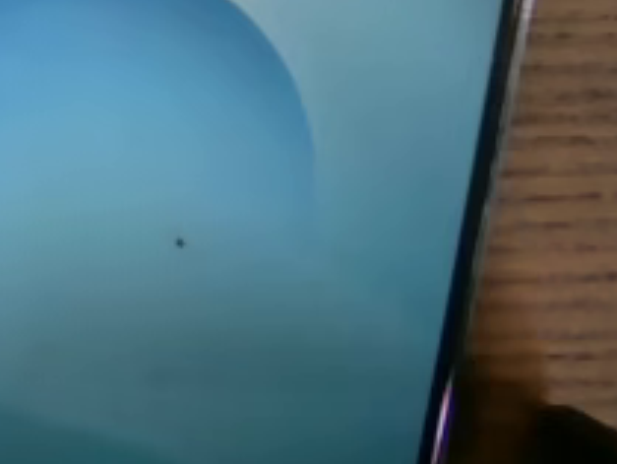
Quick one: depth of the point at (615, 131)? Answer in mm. Approximately 96 mm
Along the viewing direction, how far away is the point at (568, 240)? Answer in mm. Approximately 99 mm
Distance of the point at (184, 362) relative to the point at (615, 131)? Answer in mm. Approximately 44 mm
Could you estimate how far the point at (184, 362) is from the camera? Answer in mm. Approximately 89 mm
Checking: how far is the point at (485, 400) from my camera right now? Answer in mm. Approximately 105 mm
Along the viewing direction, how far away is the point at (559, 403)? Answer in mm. Approximately 107 mm
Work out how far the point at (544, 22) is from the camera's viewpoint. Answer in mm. Approximately 90 mm
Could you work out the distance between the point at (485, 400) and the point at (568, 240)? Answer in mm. Approximately 18 mm
